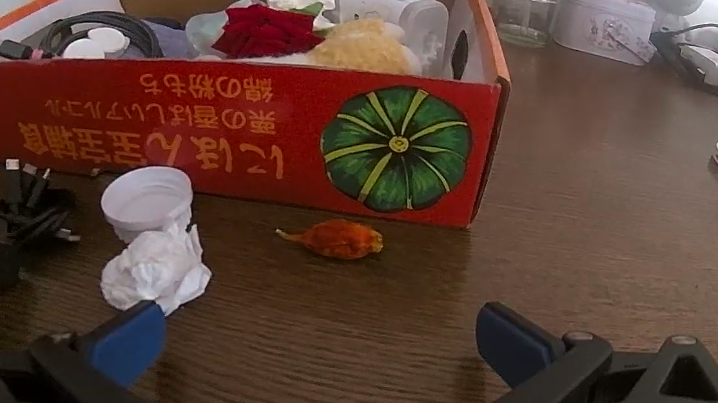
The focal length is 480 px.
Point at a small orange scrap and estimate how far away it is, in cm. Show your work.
Location: (334, 238)
Endpoints: (277, 234), (383, 243)
Apparent span = sqrt((383 - 277)^2 + (243 - 234)^2) = 106 px
Physical span ≈ 4.4 cm
Distance = focal length * physical span / apparent span = 480 * 4.4 / 106 = 19.9 cm
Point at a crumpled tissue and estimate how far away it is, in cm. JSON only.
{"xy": [156, 268], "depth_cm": 16.3}
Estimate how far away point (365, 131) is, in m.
0.184
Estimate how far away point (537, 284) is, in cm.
18.1
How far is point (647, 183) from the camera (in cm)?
23.9
